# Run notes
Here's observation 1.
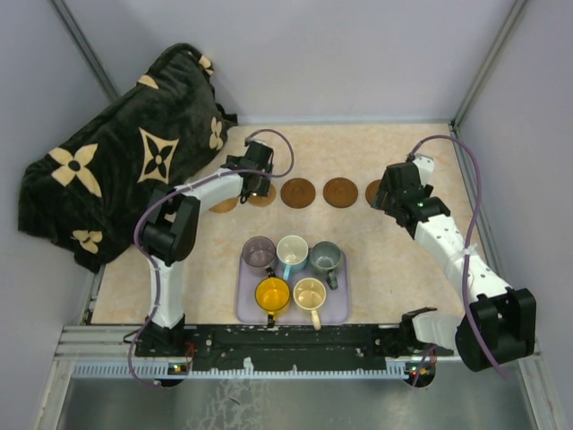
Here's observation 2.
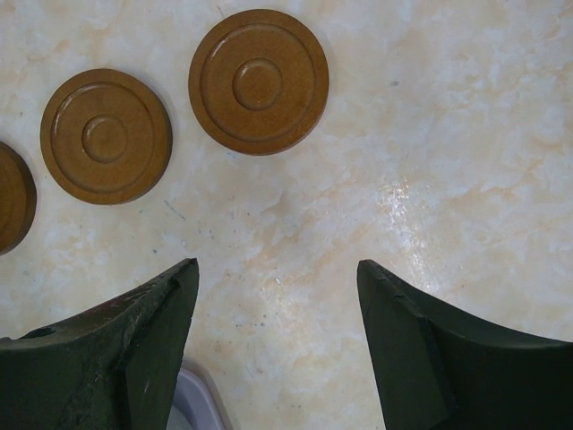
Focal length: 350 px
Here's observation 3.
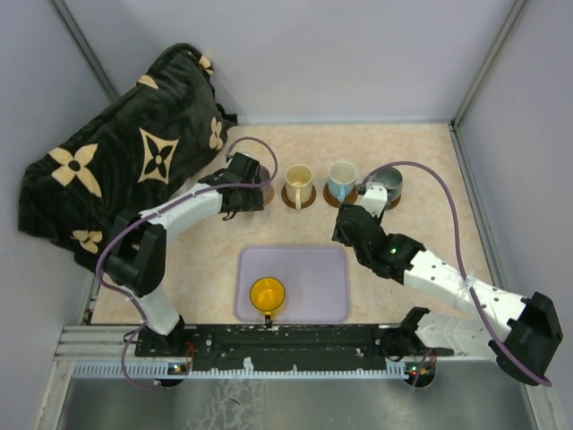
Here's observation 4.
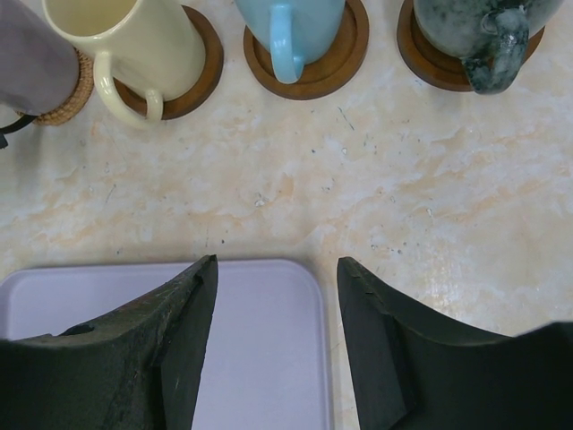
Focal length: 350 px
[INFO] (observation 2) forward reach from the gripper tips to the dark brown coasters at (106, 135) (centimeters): 15.5
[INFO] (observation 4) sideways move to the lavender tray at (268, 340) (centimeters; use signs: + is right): -1.0
